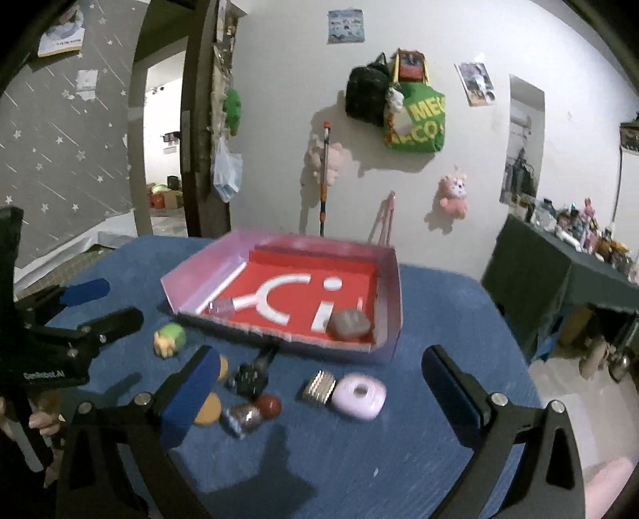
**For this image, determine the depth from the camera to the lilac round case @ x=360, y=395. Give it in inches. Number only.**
8.5

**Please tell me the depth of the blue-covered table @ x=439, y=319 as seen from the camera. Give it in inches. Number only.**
14.0

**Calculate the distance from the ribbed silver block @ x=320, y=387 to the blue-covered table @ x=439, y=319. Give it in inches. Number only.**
9.3

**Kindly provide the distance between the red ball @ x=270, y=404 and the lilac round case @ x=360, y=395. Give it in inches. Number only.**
3.4

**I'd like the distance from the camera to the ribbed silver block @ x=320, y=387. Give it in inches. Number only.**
8.8

